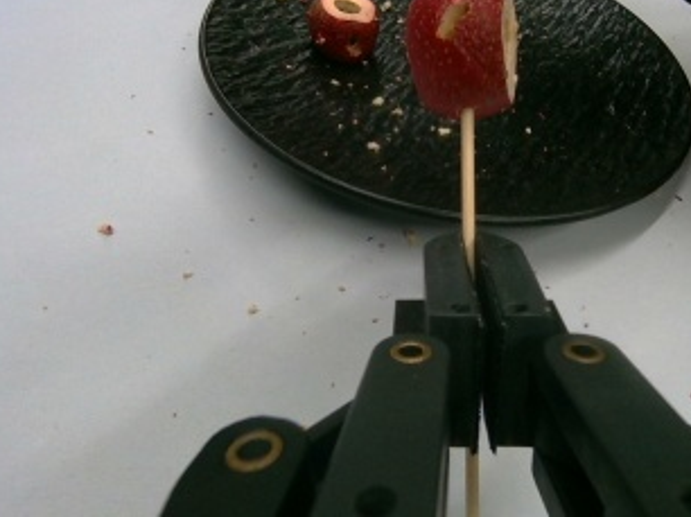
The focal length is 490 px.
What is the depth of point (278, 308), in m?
0.15
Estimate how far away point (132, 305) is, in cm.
14.1
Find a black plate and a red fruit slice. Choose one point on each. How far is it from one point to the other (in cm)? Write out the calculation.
Black plate: at (585, 147), depth ≈ 19.3 cm
Red fruit slice: at (342, 12), depth ≈ 19.8 cm
Difference across the image ≈ 11.2 cm
Depth difference = 19.8 - 19.3 = 0.5 cm
Straight-line distance = √(difference across the image² + depth difference²) = √(11.2² + 0.5²) = 11.2 cm
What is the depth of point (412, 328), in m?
0.09
